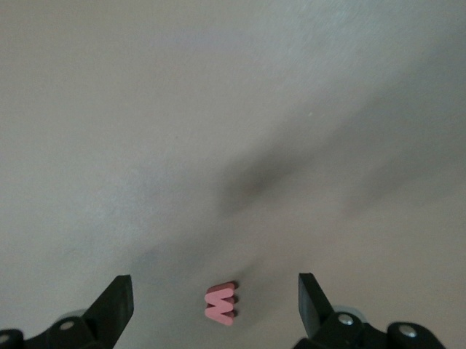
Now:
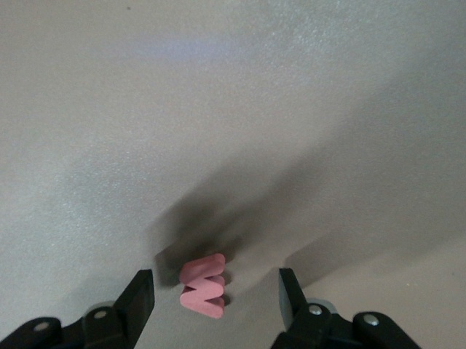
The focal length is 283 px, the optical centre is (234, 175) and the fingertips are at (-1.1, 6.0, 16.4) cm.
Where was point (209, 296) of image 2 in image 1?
[224, 310]
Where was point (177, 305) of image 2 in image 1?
[202, 316]
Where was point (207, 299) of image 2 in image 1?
[222, 313]
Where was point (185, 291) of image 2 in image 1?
[208, 307]
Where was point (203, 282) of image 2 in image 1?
[220, 301]
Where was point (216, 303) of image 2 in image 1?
[228, 315]
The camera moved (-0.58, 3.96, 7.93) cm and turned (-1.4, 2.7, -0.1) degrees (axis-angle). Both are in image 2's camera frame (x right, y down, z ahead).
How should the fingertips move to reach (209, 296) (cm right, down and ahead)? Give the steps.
Match in image 1: (224, 310)
Lens distortion: small
Without the rotation = (224, 310) rotated by (1.4, -2.7, 0.1) degrees = (211, 302)
Shift in y = 302 − 296 = 6 px, too small to triangulate
Estimated depth ≈ 15.2 cm
Right of the camera = (x − centre x) × depth / focal length = (209 − 234) × 15.2 / 283 = -1.3 cm
Down from the camera = (y − centre y) × depth / focal length = (296 − 175) × 15.2 / 283 = 6.5 cm
From the fingertips = (right, down, depth) − fingertips = (-1.3, 6.5, 15.2) − (-1.1, 6.0, 16.4) = (-0.2, 0.5, -1.2) cm
Would the fingertips close on that exact spot? yes
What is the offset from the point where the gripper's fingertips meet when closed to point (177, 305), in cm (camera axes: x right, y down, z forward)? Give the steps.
Match in image 1: (202, 316)
Lens distortion: small
Without the rotation = (202, 316) rotated by (1.4, -2.7, 0.1) degrees = (189, 308)
Shift in x = 189 − 177 = 12 px
Pixels from centre = 189 − 234 = -45 px
Depth = (focal length × move right − pixels from centre × move ahead) / shift = (283 × (-0.58) − (-45) × 7.93) / 12 = (-164.14 − (-356.85)) / 12 = 192.71 / 12 = 16.1 cm
Right of the camera = (x − centre x) × depth / focal length = (177 − 234) × 16.1 / 283 = -3.2 cm
Down from the camera = (y − centre y) × depth / focal length = (305 − 175) × 16.1 / 283 = 7.4 cm
From the fingertips = (right, down, depth) − fingertips = (-3.2, 7.4, 16.1) − (-1.1, 6.0, 16.4) = (-2.1, 1.4, -0.3) cm
Would the fingertips close on that exact spot? maybe
